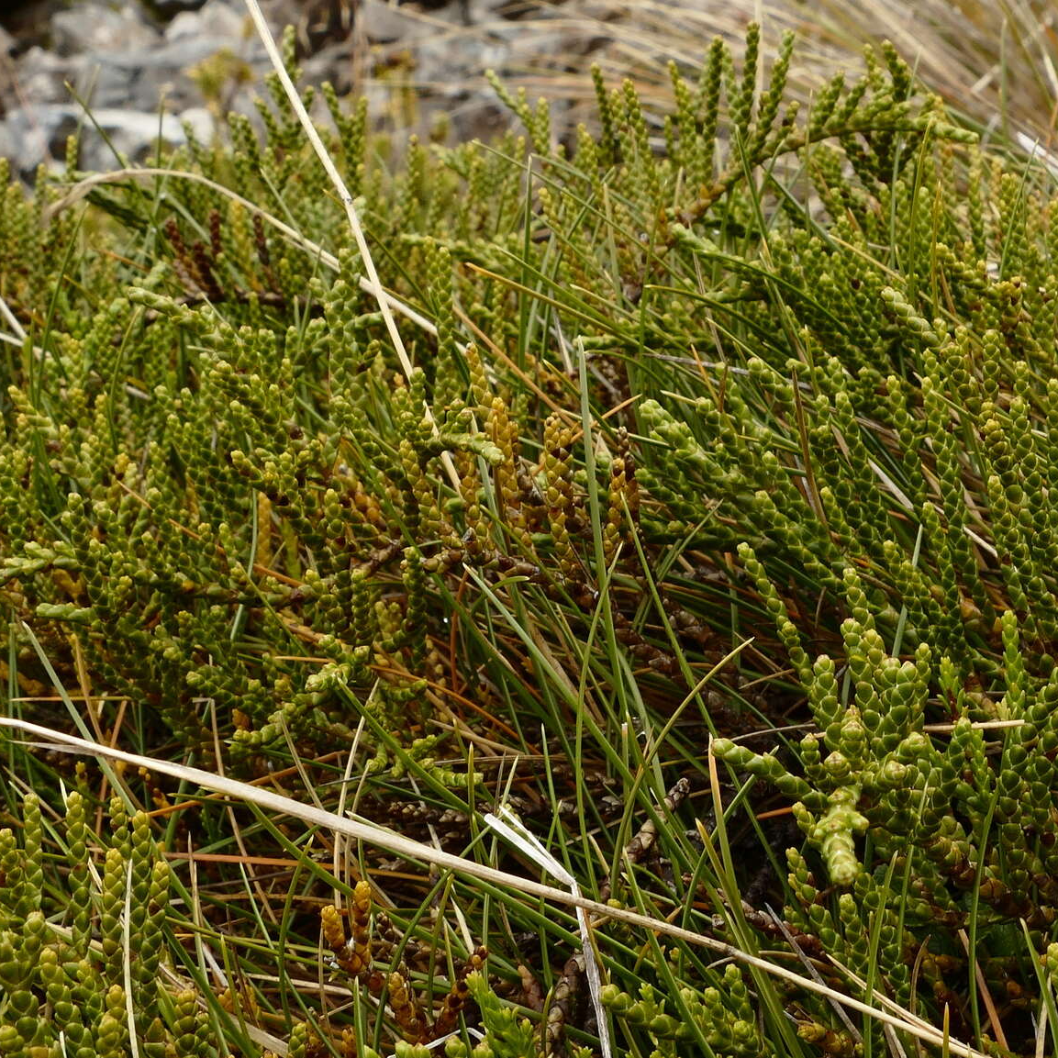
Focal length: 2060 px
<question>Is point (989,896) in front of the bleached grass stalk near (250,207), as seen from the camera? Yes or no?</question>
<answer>Yes.</answer>
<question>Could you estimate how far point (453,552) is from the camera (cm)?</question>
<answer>Around 49.8 cm.</answer>
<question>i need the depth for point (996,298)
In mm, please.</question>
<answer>Roughly 530 mm.</answer>
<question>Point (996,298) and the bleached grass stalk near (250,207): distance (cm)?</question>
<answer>~20.9 cm</answer>
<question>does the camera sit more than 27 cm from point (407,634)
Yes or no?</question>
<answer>Yes.</answer>
